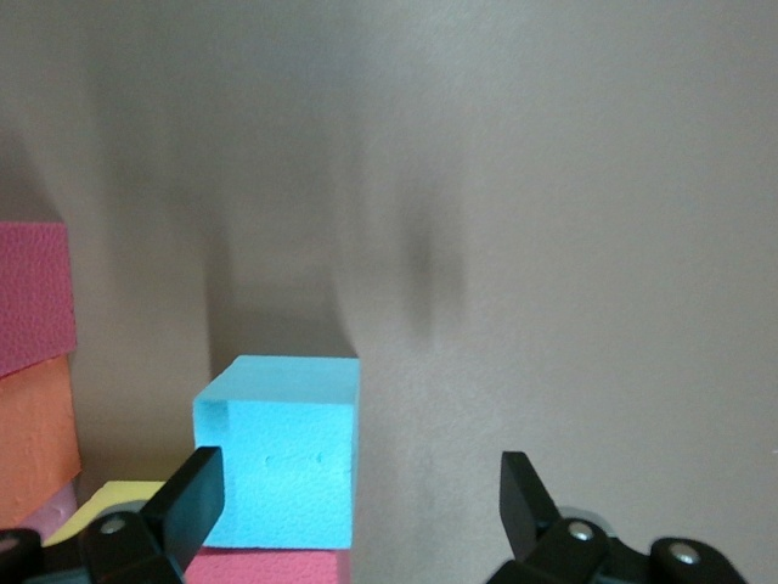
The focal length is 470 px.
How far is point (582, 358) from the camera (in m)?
0.235
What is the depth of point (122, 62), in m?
0.208
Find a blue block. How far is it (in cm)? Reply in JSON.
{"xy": [280, 414], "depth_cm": 16.4}
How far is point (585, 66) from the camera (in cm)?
21.6
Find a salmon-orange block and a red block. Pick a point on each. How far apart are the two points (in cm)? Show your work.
Salmon-orange block: pixel (39, 453), depth: about 20.6 cm
Red block: pixel (37, 288), depth: about 19.9 cm
Difference in the image plane: about 7.2 cm
Depth difference = 20.6 - 19.9 = 0.7 cm
Distance = sqrt(difference in the image plane^2 + depth difference^2) = sqrt(7.2^2 + 0.7^2) = 7.2 cm
